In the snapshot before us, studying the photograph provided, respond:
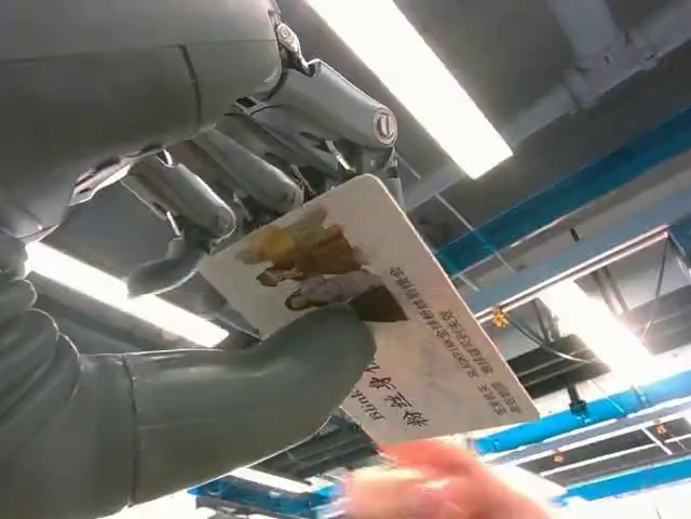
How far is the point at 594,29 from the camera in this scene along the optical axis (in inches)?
65.87

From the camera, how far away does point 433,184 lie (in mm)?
2344

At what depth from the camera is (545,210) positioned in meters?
2.17

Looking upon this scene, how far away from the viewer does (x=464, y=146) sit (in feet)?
5.85

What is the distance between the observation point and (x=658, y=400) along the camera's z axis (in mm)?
3445

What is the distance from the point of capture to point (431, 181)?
2361 millimetres

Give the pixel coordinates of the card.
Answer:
(373, 314)

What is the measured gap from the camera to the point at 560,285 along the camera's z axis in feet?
7.71

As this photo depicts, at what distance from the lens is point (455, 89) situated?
1.60 meters
